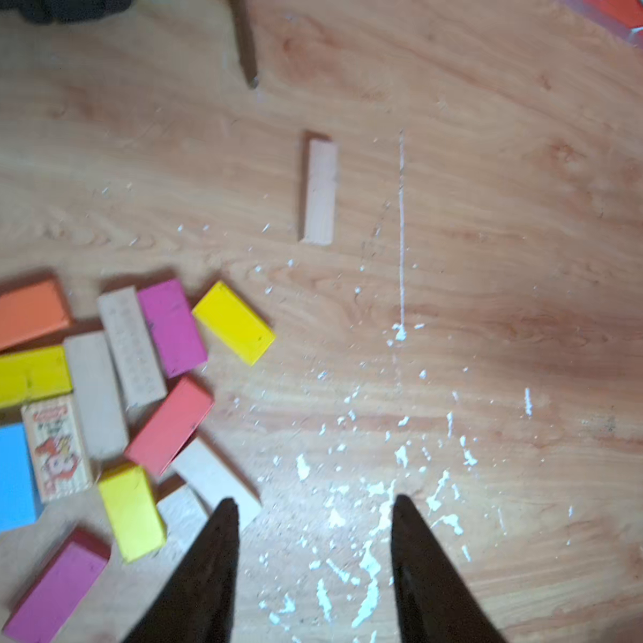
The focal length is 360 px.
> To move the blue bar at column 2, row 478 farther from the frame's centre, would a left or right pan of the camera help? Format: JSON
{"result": "right"}
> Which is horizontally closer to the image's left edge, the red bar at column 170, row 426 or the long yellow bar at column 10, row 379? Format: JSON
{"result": "the long yellow bar"}
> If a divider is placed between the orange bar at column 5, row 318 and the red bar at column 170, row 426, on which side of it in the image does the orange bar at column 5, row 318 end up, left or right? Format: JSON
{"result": "left"}
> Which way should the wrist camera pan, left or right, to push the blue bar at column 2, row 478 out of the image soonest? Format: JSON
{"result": "right"}
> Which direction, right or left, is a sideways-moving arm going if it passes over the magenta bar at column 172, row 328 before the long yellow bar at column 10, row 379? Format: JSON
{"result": "left"}
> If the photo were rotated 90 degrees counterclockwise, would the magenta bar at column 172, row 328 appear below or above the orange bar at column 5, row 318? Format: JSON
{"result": "above"}
